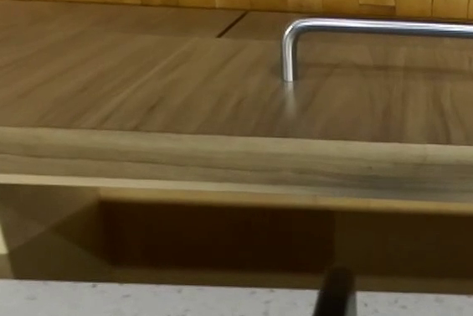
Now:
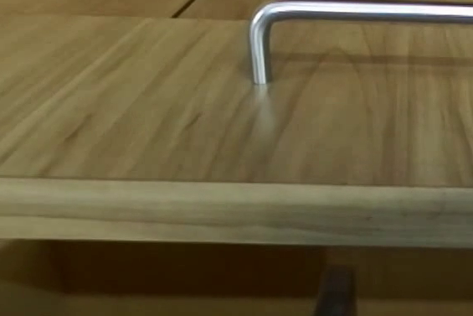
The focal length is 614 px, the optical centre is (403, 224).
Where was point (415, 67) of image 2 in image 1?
[409, 73]
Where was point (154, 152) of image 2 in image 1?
[213, 119]
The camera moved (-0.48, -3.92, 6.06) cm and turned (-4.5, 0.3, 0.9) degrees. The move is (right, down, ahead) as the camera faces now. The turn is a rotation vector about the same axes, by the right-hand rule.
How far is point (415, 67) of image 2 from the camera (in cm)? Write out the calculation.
Match in image 1: (409, 73)
Lens distortion: small
With the camera's turn undone = (409, 73) rotated by (4.5, -0.3, -0.9) degrees = (403, 21)
Disparity in y = 21 - 67 = -46 px
Pixels from centre = 21 - 224 = -203 px
Depth = (focal length × move down - pixels from centre × move ahead) / disparity = (614 × (-3.92) - (-203) × 6.06) / (-46) = (-2406.88 - (-1230.18)) / (-46) = -1176.7 / (-46) = 25.6 cm
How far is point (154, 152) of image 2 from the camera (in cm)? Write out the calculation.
Match in image 1: (213, 119)
Lens distortion: small
With the camera's turn undone = (213, 119) rotated by (4.5, -0.3, -0.9) degrees = (204, 71)
Disparity in y = 71 - 152 = -81 px
Pixels from centre = 71 - 224 = -153 px
Depth = (focal length × move down - pixels from centre × move ahead) / disparity = (614 × (-3.92) - (-153) × 6.06) / (-81) = (-2406.88 - (-927.18)) / (-81) = -1479.7 / (-81) = 18.3 cm
